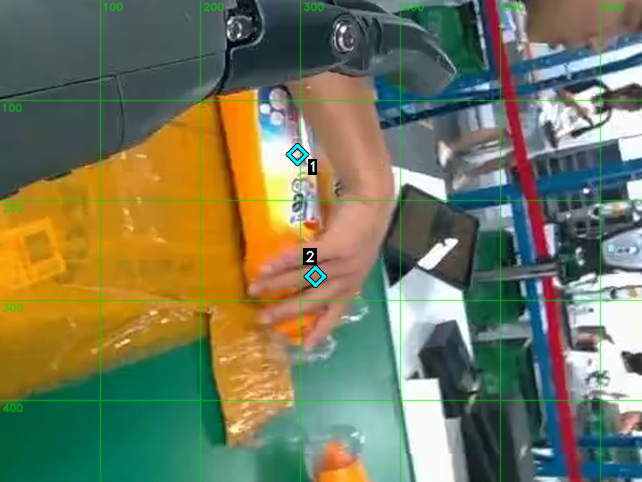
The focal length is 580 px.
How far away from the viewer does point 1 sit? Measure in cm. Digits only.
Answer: 51.8
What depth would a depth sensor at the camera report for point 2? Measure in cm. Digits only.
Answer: 49.7
